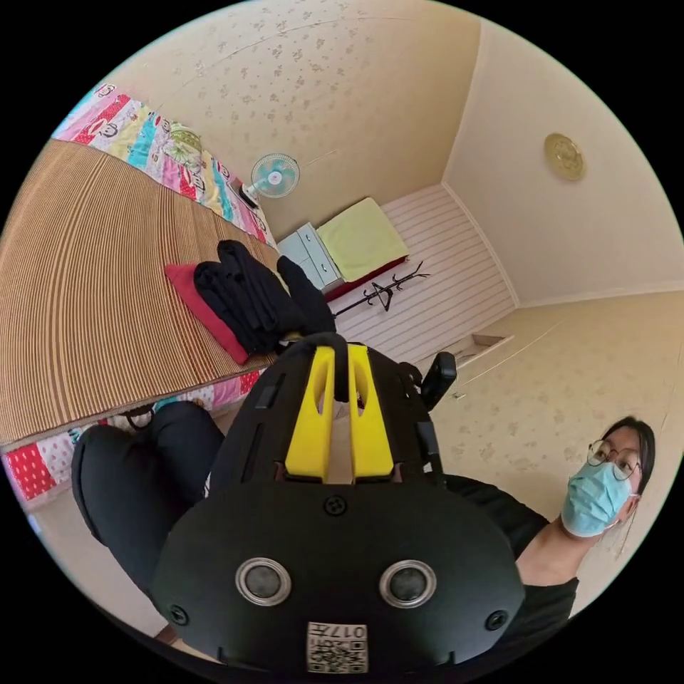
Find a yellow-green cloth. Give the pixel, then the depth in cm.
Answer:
[360,239], 254.5 cm

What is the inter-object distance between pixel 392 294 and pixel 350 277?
0.635 metres

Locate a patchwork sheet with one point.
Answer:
(154, 145)

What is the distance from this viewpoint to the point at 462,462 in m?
0.799

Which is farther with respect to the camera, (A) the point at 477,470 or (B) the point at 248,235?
(B) the point at 248,235

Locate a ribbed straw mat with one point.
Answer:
[79,300]

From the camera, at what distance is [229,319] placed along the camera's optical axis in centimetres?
60.8

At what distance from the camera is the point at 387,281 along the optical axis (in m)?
2.815

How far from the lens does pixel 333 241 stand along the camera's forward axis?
2613 millimetres

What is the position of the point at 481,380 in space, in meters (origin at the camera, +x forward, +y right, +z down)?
(1.437, 1.123, 0.258)

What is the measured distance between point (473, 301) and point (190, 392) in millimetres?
3398

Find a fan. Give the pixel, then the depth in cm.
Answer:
[275, 174], 127.0 cm

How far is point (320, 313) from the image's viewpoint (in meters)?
0.973

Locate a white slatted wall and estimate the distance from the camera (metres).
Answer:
(442, 285), 2.738 metres

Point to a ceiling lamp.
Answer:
[566,156]

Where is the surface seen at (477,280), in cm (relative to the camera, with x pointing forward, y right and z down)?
(264.9, 206.7, -106.6)

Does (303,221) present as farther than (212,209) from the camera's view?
Yes

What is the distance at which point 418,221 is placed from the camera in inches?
105.26

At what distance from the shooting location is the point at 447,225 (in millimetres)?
2617

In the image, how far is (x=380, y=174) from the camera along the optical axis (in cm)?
205.3

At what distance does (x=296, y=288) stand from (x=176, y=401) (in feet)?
2.279

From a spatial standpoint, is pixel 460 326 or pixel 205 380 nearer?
pixel 205 380

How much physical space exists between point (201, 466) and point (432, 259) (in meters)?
3.298
